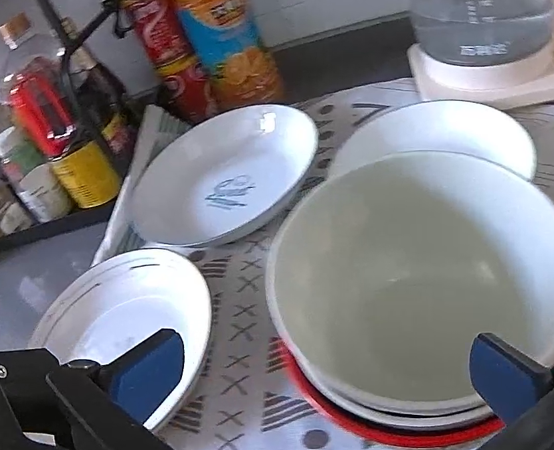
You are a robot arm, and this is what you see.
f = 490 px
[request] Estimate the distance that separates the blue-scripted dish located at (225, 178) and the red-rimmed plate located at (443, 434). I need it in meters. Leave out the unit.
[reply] 0.386
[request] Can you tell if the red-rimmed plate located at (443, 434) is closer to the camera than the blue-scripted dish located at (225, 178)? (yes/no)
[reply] yes
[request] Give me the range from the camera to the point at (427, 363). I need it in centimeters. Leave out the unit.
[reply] 26.7
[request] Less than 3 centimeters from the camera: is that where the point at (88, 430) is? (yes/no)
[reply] no
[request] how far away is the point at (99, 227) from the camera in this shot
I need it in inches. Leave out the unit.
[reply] 22.6
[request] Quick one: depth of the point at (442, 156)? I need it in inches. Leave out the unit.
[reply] 10.6
